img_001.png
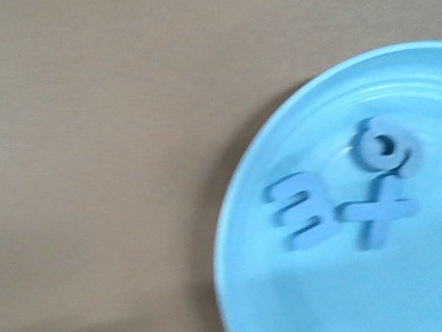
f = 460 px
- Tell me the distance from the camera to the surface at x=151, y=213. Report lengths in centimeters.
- 22.9 cm
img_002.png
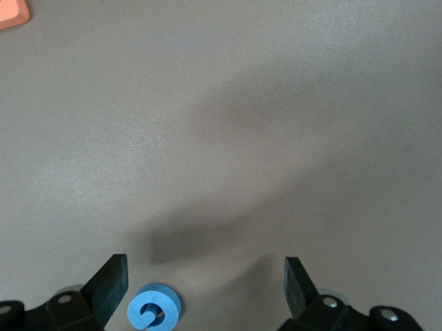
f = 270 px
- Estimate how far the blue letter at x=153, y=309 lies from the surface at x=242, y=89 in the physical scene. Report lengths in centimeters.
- 14.6 cm
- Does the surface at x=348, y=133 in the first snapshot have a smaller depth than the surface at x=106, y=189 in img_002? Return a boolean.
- false
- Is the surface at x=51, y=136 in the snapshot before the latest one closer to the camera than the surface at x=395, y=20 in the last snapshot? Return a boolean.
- false
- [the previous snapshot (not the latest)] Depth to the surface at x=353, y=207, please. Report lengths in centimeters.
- 23.0 cm
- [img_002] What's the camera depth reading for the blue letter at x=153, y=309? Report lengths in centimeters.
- 16.8 cm
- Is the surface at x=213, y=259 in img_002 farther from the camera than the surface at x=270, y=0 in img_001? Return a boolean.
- false
